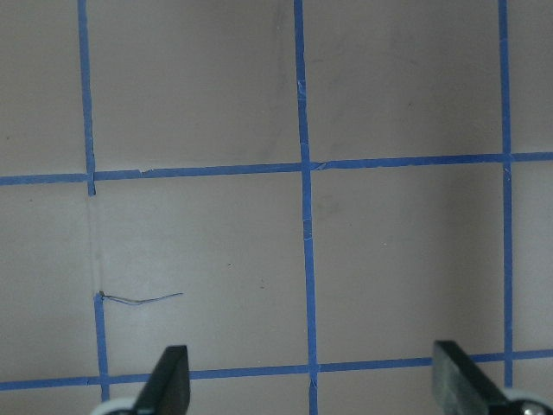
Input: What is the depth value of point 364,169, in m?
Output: 0.471 metres.
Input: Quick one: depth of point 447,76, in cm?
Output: 46.5 centimetres.
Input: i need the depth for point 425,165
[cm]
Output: 47.2 centimetres.
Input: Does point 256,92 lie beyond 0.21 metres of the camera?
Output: Yes.
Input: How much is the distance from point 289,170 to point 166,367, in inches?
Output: 14.0 inches.
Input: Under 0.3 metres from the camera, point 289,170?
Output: No.
